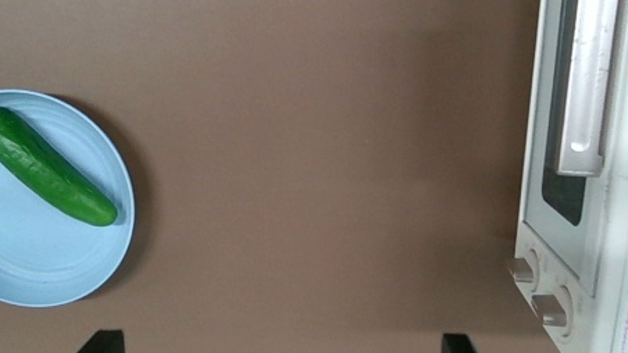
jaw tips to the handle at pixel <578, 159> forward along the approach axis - 7.5 inches
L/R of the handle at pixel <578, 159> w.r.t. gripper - right
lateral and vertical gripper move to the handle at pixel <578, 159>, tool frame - 6.7 inches to the right / 0.9 inches up
